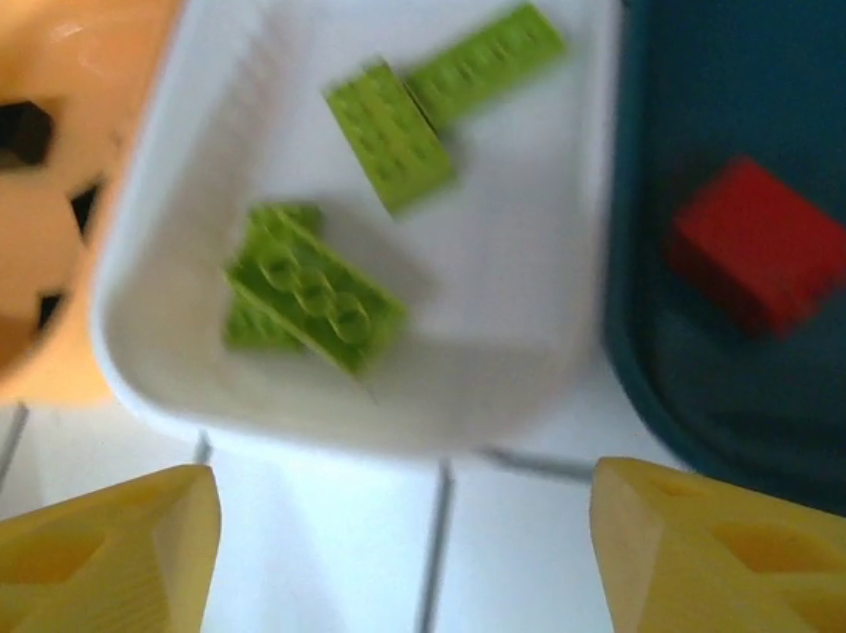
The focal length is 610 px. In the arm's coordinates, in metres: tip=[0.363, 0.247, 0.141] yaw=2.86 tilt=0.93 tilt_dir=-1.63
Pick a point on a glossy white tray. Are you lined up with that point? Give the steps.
Glossy white tray: pixel (157, 310)
Spot straight below the gripper: (506, 523)
Gap right in the picture: about -0.116 m
Gap up in the picture: about 0.074 m
Picture right, in the arm's axes = (cos(yaw), sin(yaw)) = (cos(2.86), sin(2.86)) = (-0.961, 0.278)
Picture up, in the arm's axes = (-sin(yaw), cos(yaw)) = (-0.278, -0.961)
Move = gap right * picture right + gap up * picture up = -0.116 * (-0.961, 0.278) + 0.074 * (-0.278, -0.961) = (0.091, -0.103) m
Target = tip + move = (0.363, 0.247) + (0.091, -0.103) = (0.454, 0.144) m
Distance to move = sqrt(0.091^2 + (-0.103)^2) = 0.137 m
Lined up (within 0.02 m)? 0.137 >= 0.02, so no
